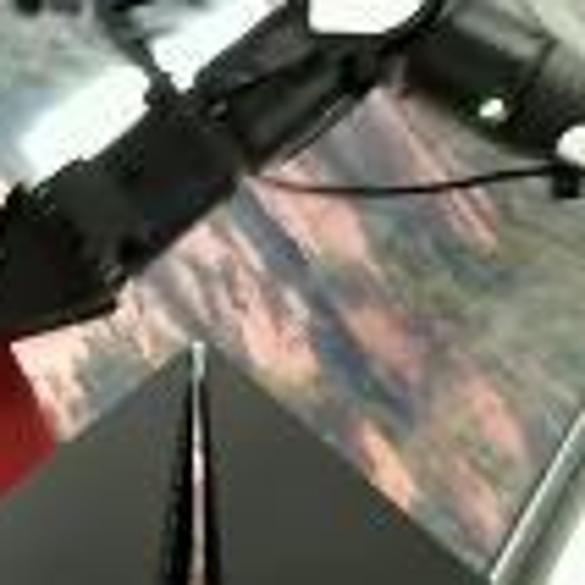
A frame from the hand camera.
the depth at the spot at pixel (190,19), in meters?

0.839

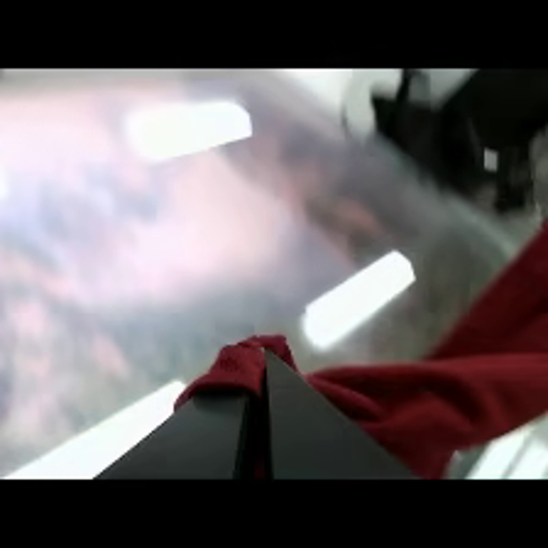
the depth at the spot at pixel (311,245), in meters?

0.925

